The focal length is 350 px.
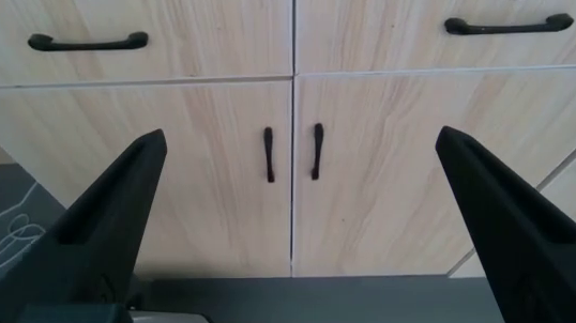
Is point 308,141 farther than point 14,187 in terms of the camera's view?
No

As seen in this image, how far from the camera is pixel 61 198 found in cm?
66.2

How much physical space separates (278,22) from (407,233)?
0.684 metres

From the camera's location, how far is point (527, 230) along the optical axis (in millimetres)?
81

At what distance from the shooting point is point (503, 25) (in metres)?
0.395

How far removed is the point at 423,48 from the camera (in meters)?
0.415

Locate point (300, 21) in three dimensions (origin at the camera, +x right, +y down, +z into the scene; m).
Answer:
(0.013, -0.150, 0.370)

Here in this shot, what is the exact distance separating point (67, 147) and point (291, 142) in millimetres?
347

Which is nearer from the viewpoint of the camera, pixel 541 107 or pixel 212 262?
pixel 541 107

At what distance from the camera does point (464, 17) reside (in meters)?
0.383

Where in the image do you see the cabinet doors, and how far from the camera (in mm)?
(290, 208), 735 mm

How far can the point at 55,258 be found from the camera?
71 mm

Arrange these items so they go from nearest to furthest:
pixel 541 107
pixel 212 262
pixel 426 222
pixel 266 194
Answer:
pixel 541 107, pixel 266 194, pixel 426 222, pixel 212 262

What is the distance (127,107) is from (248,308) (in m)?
0.787

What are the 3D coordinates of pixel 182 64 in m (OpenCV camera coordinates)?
(-0.125, -0.115, 0.406)

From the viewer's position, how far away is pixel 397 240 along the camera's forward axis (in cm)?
91.4

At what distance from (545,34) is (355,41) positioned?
0.227m

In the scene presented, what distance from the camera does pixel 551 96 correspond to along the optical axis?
0.506 metres
